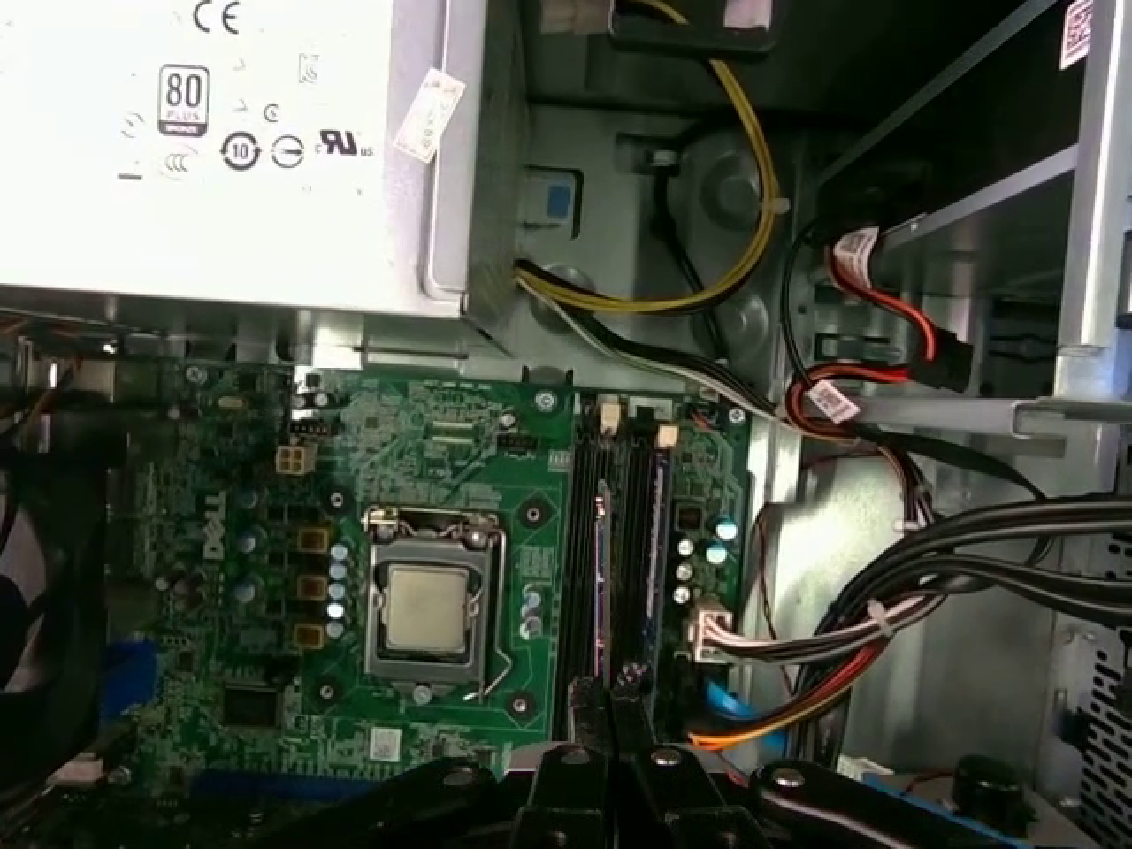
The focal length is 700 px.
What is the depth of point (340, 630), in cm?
26.2
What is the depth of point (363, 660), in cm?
27.0
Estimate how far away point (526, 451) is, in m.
0.266
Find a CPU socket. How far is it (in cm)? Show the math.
Position in the image: (434, 558)
Edges: (434, 688), (436, 512)
Span in pixels = √((436 − 434)² + (688 − 512)²) = 176 px
Real span ≈ 6.8 cm
Depth = focal length × real span / span in pixels = 700 × 6.8 / 176 = 27.0 cm
